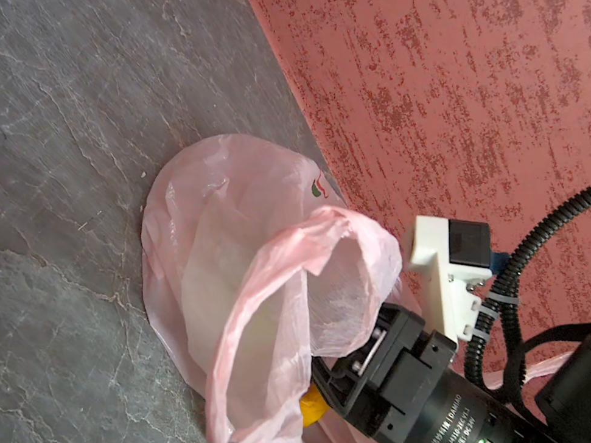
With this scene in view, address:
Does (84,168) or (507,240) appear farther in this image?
(507,240)

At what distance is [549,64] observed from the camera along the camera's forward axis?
583mm

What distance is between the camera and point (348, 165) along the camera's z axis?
718 millimetres

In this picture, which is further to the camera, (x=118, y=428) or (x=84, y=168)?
(x=84, y=168)

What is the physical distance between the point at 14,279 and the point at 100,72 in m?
0.17

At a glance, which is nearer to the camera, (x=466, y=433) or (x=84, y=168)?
(x=466, y=433)

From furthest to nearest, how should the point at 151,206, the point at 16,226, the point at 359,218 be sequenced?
the point at 151,206 → the point at 16,226 → the point at 359,218

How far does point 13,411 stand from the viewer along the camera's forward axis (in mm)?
195

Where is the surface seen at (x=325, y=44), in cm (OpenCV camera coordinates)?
(3.8, -24.1, 62.8)

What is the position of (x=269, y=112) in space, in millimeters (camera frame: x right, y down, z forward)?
(-38, -136, 561)

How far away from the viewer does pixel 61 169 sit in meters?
0.26

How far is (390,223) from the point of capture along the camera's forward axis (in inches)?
29.76

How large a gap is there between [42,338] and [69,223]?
0.239ft

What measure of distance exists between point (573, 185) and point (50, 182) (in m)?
0.67

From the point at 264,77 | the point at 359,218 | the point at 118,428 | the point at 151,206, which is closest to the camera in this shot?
the point at 359,218

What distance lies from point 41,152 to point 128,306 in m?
0.12

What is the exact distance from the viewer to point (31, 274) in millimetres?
222

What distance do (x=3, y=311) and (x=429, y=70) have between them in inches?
23.01

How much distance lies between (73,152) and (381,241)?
21.9cm

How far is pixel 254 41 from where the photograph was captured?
1.878 ft

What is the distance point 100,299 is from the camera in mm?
259

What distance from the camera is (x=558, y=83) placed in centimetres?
59.1

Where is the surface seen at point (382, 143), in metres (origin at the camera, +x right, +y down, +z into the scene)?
(0.129, -0.112, 0.686)
